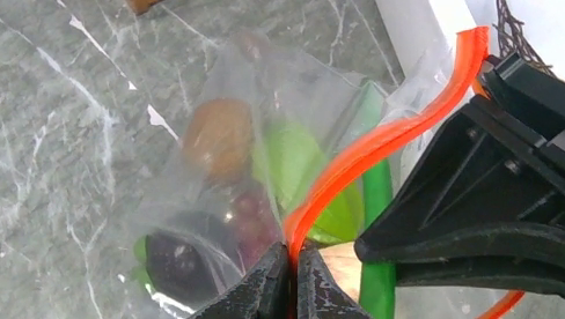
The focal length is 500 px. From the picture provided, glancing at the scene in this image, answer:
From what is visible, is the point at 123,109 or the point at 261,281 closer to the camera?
the point at 261,281

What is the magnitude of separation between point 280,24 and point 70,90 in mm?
193

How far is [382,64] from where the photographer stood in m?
0.462

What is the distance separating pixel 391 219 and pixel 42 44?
1.214 feet

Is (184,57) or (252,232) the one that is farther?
(184,57)

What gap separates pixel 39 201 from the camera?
15.51 inches

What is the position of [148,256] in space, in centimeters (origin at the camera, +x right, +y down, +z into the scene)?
(-10.0, 7.3, 37.9)

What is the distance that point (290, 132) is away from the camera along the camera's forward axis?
42.8 cm

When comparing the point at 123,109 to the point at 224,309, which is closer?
the point at 224,309

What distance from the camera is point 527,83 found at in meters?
0.171

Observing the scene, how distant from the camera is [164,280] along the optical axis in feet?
1.216

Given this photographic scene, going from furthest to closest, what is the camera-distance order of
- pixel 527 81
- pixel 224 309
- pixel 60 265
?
pixel 60 265 > pixel 527 81 > pixel 224 309

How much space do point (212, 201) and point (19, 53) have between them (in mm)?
215

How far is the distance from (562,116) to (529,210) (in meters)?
0.032

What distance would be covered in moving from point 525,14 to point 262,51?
0.266 metres

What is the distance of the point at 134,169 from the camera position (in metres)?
0.409

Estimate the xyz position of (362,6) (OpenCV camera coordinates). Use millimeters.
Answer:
(78, -147, 488)

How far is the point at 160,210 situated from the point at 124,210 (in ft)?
0.090

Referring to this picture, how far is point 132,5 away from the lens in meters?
0.455

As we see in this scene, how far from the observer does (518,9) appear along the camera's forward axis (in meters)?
0.495

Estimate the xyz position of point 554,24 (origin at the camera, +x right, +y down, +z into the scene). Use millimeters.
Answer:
(271, -134, 490)

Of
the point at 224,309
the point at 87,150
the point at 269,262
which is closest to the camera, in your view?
the point at 224,309

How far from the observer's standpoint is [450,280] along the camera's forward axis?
0.647 ft
